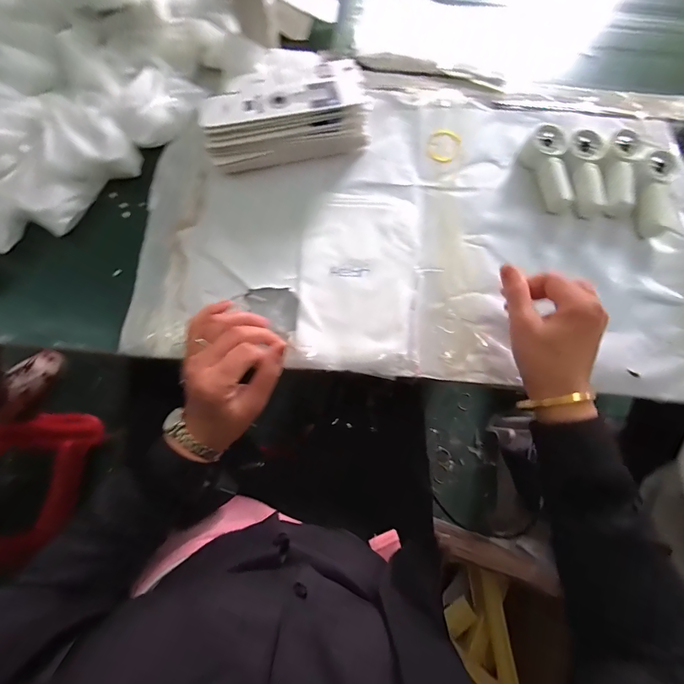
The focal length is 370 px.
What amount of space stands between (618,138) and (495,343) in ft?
1.049

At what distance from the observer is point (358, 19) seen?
539mm

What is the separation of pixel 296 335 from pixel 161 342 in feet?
0.512

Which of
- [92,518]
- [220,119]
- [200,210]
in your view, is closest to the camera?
[92,518]

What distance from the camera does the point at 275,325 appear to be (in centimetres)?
42.4

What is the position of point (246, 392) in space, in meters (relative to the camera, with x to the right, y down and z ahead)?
(-0.090, 0.048, 0.346)

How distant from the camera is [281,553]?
323mm

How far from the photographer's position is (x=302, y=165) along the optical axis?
484 mm

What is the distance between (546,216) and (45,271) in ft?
2.030

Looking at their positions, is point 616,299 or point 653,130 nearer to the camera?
point 616,299

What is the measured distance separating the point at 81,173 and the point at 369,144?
35.8 centimetres

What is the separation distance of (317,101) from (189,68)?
224 mm

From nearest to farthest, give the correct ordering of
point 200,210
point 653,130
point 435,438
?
point 200,210 < point 653,130 < point 435,438

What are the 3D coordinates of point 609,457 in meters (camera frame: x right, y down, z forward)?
(0.218, 0.094, 0.298)

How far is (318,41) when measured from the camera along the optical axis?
0.553m

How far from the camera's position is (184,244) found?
1.461 ft

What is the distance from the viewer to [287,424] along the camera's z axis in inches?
22.11

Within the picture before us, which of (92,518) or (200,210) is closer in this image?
(92,518)

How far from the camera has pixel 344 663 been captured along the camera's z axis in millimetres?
213

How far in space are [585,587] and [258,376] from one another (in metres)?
0.321

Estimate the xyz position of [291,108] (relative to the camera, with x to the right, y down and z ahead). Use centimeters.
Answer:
(-5.9, -27.0, 42.4)

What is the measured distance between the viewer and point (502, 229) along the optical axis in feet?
1.547

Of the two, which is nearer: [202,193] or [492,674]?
[202,193]
